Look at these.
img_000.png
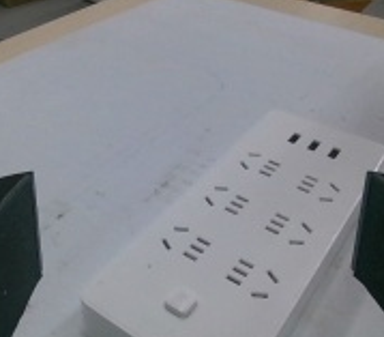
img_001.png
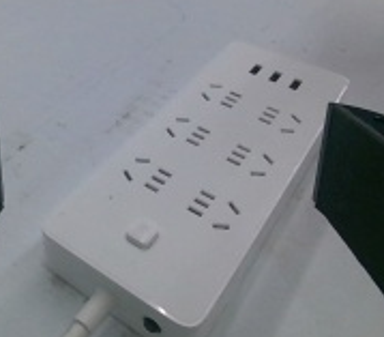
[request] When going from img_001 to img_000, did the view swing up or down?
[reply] up
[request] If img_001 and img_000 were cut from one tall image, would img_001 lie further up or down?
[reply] down
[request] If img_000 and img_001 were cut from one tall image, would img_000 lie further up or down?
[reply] up
